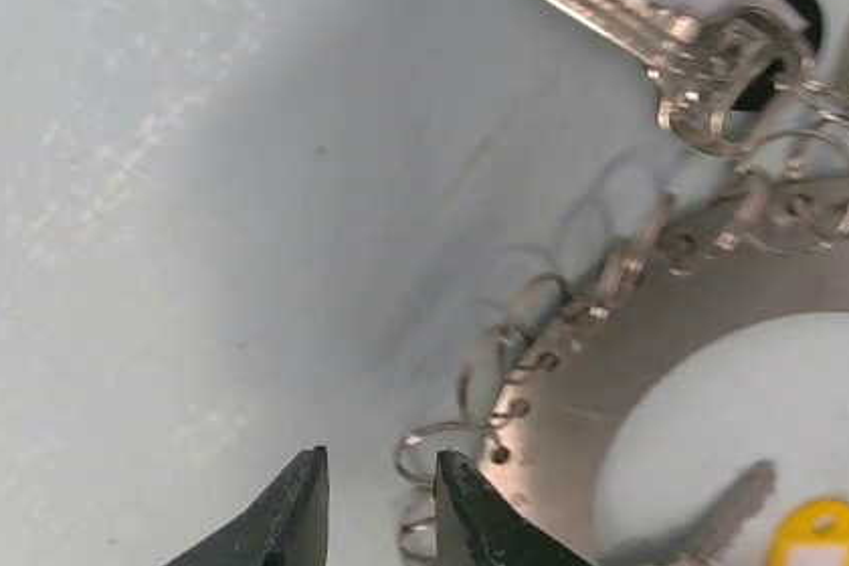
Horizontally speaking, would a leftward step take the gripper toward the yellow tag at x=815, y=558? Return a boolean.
false
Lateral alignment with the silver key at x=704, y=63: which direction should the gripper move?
right
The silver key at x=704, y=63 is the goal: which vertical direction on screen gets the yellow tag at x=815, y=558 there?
up
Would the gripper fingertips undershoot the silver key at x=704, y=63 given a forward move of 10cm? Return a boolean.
false
